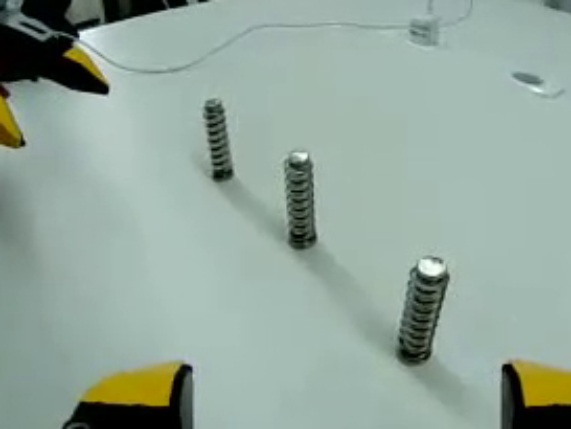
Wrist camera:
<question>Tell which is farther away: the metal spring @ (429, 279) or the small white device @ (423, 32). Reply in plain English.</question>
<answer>The more distant is the small white device.</answer>
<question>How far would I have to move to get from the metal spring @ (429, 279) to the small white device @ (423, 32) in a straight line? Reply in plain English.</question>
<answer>Looks like 19.1 in.</answer>
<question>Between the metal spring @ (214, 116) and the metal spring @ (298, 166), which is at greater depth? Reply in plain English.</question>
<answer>The metal spring @ (214, 116) is the more distant one.</answer>
